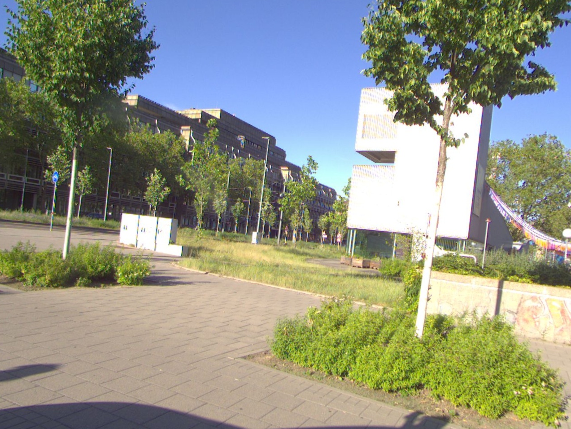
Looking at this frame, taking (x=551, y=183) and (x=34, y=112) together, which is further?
(x=551, y=183)

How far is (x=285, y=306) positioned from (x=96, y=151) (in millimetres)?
77007

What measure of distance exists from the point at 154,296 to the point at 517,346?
5.81 meters

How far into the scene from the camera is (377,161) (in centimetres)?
3888

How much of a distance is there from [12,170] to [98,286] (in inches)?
2737

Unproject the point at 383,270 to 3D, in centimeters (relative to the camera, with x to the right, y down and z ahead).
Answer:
(536, 295, 2380)

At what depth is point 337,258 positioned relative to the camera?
37.5 metres

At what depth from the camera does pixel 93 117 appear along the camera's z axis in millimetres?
9195

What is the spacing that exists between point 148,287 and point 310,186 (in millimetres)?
29310

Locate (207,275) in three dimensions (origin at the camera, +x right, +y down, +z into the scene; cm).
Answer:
(-207, 156, 1173)

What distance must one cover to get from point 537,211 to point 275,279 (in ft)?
212

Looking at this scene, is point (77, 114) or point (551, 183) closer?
point (77, 114)

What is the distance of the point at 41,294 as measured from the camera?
712 centimetres

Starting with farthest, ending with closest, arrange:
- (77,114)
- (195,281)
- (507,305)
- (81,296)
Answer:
1. (195,281)
2. (77,114)
3. (507,305)
4. (81,296)

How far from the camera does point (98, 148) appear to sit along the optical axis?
67603 mm

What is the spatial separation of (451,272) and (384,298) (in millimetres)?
1678

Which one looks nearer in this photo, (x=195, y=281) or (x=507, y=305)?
(x=507, y=305)

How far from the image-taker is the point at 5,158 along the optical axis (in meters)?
52.4

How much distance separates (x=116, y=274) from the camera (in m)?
8.72

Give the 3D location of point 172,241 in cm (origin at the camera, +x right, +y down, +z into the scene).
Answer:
(-477, 111, 1908)

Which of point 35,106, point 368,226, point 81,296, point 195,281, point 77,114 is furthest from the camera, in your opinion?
point 35,106

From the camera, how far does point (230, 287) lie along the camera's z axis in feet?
32.0

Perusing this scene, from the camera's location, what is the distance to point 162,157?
7620 cm
